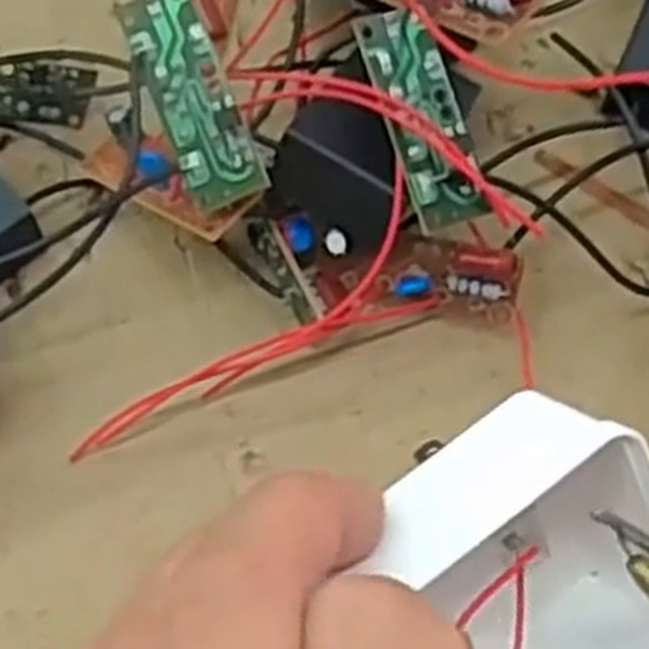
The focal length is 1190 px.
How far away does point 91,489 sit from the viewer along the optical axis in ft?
0.804

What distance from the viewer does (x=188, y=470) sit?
0.247 meters

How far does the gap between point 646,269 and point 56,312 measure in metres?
0.131

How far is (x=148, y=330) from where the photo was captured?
262mm

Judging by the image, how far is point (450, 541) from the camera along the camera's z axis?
187 mm

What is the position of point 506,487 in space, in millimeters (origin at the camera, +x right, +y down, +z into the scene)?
(29, 26, 193)

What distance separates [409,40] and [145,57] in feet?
0.173

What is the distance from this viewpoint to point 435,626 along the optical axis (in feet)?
0.498

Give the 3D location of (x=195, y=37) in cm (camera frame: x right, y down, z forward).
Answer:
(-2.6, -5.6, 23.5)

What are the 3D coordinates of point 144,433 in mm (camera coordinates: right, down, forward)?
(-38, 23, 249)

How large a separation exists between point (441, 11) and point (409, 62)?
0.014 metres

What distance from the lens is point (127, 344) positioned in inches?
10.25

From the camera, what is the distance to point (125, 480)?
246 millimetres

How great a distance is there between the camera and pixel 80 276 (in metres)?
0.266

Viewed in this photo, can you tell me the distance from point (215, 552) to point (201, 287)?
0.115m

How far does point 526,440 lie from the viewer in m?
0.201
